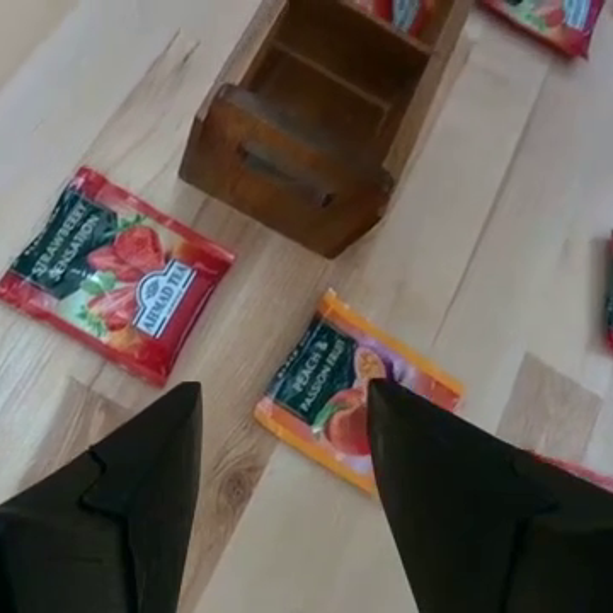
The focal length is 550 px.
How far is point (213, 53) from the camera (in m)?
0.261
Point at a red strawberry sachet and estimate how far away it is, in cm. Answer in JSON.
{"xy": [116, 274], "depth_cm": 22.0}
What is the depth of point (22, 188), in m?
0.225
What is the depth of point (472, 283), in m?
0.263
